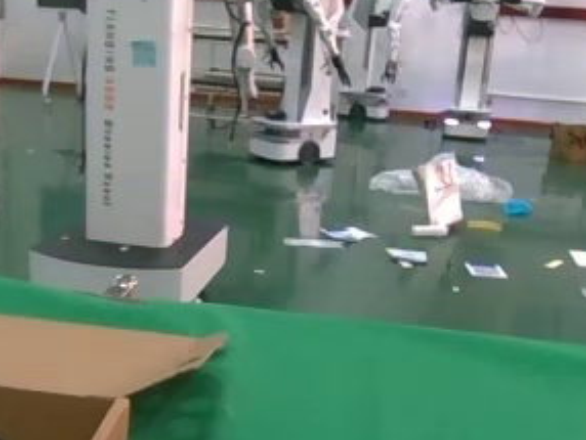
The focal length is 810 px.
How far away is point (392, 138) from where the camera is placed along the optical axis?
6.467 m

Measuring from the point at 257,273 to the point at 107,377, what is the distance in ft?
9.297

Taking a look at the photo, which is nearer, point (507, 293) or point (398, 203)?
point (507, 293)

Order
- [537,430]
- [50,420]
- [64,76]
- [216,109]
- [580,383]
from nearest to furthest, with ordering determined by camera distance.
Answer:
[50,420] → [537,430] → [580,383] → [216,109] → [64,76]

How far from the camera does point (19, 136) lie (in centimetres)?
602.0

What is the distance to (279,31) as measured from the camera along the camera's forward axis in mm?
5588

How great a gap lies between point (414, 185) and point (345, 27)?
1.855 metres

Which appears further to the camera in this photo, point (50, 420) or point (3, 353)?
point (3, 353)

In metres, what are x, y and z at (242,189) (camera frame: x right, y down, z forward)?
(-0.307, -0.180, 4.896)

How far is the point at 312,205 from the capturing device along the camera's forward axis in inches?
181.50

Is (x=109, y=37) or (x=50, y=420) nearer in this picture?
(x=50, y=420)

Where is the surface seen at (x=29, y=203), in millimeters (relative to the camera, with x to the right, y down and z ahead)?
(-1443, -89, 4368)

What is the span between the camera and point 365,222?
4337 millimetres

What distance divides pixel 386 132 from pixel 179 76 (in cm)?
419.8

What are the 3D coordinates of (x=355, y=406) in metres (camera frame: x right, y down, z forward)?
(0.048, 0.144, 0.613)

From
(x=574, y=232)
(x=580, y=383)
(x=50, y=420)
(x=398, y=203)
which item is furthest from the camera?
(x=398, y=203)

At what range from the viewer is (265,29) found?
550.0cm

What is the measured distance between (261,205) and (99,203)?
1.938 metres

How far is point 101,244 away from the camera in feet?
8.732

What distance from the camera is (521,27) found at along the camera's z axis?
6.577 meters

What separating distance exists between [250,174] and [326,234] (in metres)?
1.377

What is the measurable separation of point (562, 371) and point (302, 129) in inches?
193.10

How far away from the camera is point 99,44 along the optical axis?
2.528 meters
